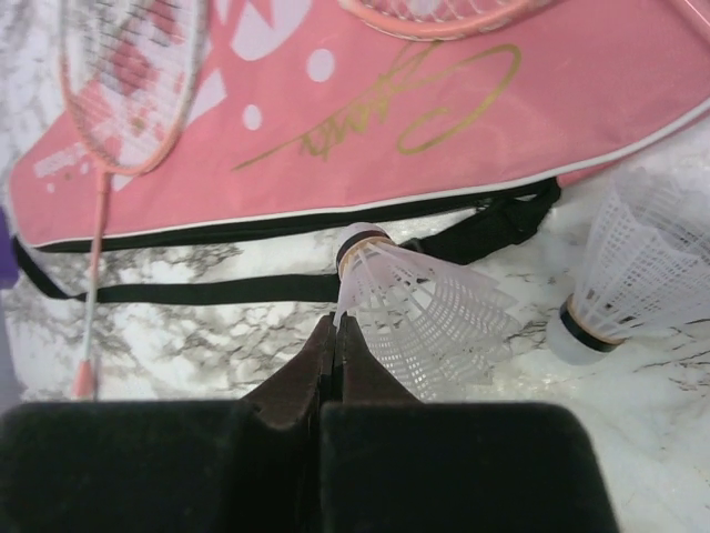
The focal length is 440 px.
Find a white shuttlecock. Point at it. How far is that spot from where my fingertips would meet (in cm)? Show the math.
Where the fingertips would meet: at (340, 326), depth ≈ 14.9 cm
White shuttlecock: at (617, 299), depth ≈ 17.7 cm
Ahead = object depth − fingertip depth = 17.7 − 14.9 = 2.8 cm
Right of the fingertips ≈ 11.2 cm
Down from the fingertips ≈ -0.7 cm
Straight-line distance = √(ahead² + right² + down²) = √(2.8² + 11.2² + (-0.7)²) = 11.6 cm
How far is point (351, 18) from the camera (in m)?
0.228
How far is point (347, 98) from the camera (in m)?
0.235
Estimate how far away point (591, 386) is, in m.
0.197
